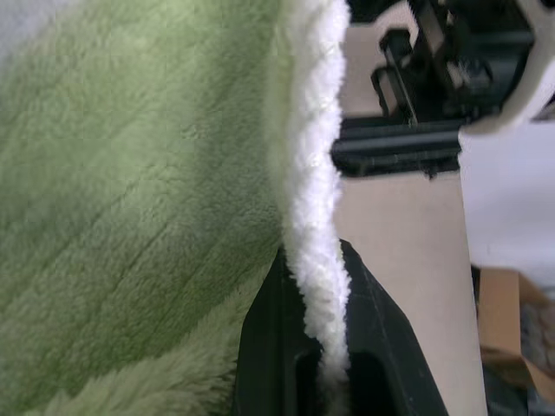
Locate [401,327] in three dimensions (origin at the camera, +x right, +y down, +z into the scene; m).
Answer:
(0.022, 0.021, 0.061)

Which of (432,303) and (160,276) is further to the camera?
(432,303)

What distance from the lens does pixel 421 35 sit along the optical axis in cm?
12.4

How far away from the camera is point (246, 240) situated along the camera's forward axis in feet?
0.31

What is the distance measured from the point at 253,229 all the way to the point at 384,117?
2.73 inches

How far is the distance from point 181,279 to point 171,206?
19 mm

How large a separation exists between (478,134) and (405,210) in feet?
0.30

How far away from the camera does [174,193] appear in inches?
3.46

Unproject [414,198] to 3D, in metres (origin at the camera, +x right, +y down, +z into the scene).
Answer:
(0.092, -0.008, 0.228)

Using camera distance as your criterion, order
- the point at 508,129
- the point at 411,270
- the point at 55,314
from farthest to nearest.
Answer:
1. the point at 411,270
2. the point at 508,129
3. the point at 55,314

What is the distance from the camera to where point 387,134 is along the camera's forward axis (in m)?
0.12

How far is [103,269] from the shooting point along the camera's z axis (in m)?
0.08

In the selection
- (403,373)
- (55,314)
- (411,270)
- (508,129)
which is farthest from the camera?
(411,270)

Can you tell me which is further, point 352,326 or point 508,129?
point 508,129

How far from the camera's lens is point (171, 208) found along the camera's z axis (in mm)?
87

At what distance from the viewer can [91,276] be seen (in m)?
0.08

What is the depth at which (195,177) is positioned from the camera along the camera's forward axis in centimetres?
9.1

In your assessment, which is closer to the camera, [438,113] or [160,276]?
[160,276]

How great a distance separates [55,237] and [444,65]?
124 millimetres

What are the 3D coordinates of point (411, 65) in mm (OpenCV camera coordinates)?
(56, -60, 142)

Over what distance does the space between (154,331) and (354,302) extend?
4.9 centimetres

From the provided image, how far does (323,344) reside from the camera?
59mm

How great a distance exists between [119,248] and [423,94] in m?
0.12
